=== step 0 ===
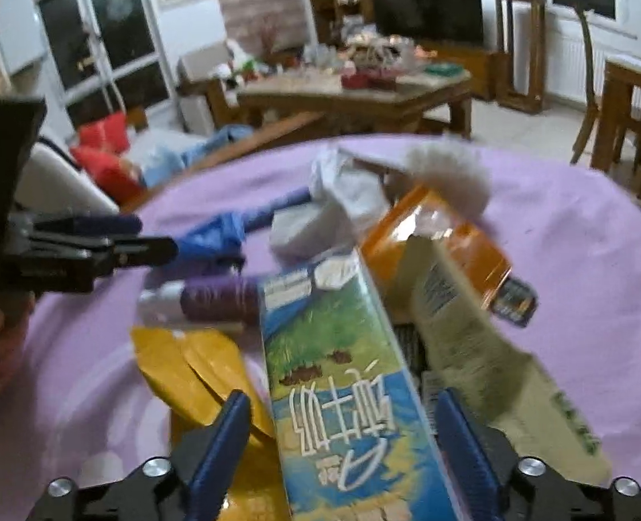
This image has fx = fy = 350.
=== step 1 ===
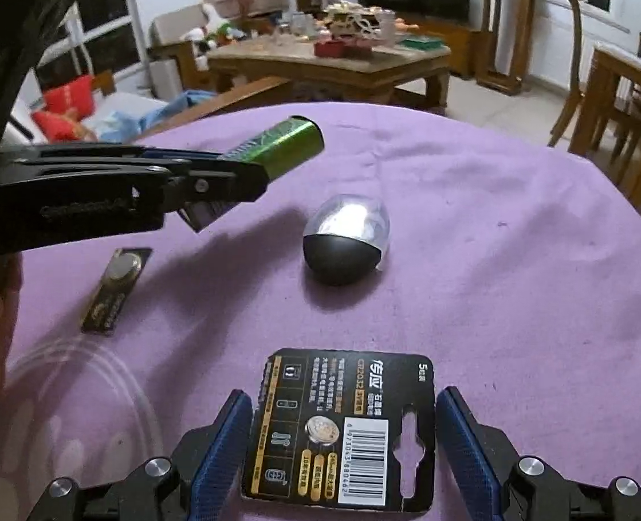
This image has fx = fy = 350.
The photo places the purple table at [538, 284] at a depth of 137 millimetres.
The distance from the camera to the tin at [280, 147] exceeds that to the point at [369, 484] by 72 millimetres.
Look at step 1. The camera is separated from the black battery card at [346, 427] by 102 millimetres.
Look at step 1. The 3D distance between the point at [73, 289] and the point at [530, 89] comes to 3536 millimetres.
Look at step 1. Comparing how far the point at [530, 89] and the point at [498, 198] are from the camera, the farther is the point at [530, 89].
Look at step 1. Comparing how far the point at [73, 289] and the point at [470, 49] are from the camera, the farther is the point at [470, 49].
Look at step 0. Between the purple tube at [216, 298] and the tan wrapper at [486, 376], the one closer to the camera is the tan wrapper.
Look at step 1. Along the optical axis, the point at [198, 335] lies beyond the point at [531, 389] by 33 millimetres.
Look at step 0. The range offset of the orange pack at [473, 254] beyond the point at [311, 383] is 72 millimetres.
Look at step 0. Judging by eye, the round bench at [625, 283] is 170 millimetres from the camera.
